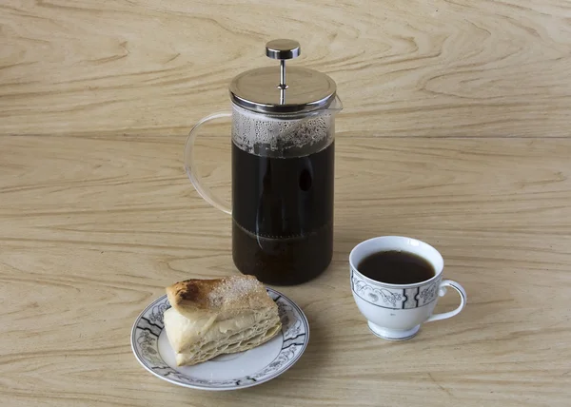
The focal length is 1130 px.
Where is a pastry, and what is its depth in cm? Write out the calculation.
Location: (218, 318)
Edges: (165, 327), (277, 307)
Apparent size = √((277 − 165)² + (327 − 307)²) = 114 px
Physical size ≈ 10.0 cm
Distance from the camera = focal length × physical size / apparent size = 1130 × 10.0 / 114 = 99.1 cm
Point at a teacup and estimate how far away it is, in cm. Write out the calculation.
Location: (400, 298)
Edges: (350, 254), (444, 319)
Apparent size = √((444 − 350)² + (319 − 254)²) = 114 px
Physical size ≈ 10.1 cm
Distance from the camera = focal length × physical size / apparent size = 1130 × 10.1 / 114 = 100.1 cm
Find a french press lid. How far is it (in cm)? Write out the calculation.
Location: (283, 85)
Edges: (230, 84), (336, 85)
Apparent size = √((336 − 230)² + (85 − 84)²) = 106 px
Physical size ≈ 9.6 cm
Distance from the camera = focal length × physical size / apparent size = 1130 × 9.6 / 106 = 102.3 cm
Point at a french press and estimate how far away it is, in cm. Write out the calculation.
Location: (278, 168)
Edges: (278, 284), (282, 39)
Apparent size = √((282 − 278)² + (284 − 39)²) = 245 px
Physical size ≈ 22.8 cm
Distance from the camera = focal length × physical size / apparent size = 1130 × 22.8 / 245 = 105.2 cm
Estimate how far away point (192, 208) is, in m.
1.238
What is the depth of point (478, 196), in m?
1.260
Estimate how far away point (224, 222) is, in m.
1.209
